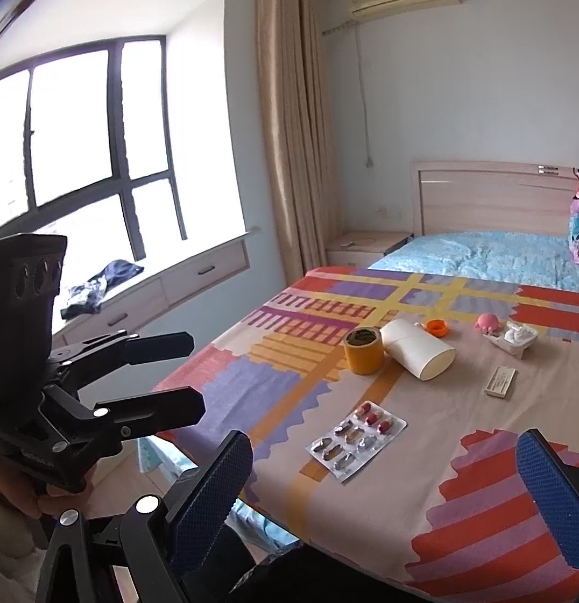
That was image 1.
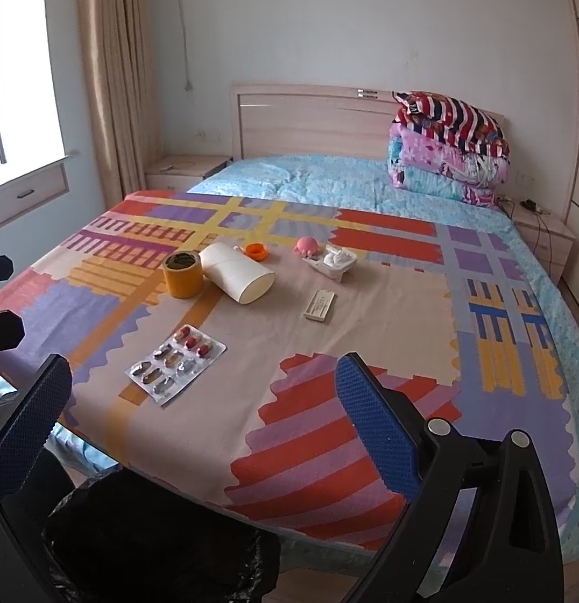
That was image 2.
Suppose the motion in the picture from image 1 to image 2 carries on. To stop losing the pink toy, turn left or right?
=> Left
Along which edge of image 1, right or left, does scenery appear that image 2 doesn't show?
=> Left
